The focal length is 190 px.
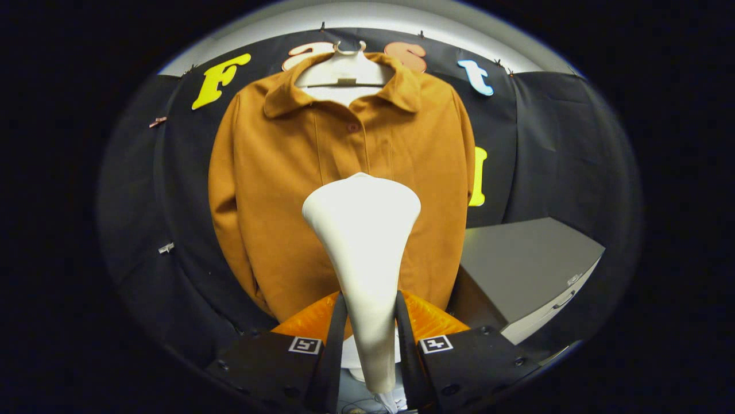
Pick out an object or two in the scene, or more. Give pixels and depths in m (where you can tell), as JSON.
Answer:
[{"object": "shirt", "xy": [270, 189], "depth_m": 0.222}, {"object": "hanger", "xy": [345, 72]}]

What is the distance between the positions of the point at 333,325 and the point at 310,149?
22.1cm

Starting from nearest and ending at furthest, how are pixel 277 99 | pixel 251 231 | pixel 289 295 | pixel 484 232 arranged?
pixel 277 99, pixel 251 231, pixel 289 295, pixel 484 232

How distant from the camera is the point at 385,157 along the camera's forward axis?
0.240m

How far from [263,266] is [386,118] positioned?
298mm

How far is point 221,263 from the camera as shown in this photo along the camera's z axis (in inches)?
22.43

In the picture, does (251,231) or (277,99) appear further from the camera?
(251,231)

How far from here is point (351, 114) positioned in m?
0.199

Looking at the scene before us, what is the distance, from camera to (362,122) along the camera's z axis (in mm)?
211

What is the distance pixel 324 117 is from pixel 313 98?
0.119 ft

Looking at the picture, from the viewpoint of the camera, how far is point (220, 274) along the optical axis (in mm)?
582

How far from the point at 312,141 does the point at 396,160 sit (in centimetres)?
11.6

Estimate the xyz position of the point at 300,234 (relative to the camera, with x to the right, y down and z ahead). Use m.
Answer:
(-0.101, 0.032, 0.249)

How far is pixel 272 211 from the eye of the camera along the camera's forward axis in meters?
0.230

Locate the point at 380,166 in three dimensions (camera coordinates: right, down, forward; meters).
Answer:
(0.012, -0.074, 0.243)

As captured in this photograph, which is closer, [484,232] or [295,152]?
[295,152]

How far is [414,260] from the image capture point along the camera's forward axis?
290 mm

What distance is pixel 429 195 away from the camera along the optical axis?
0.263 meters
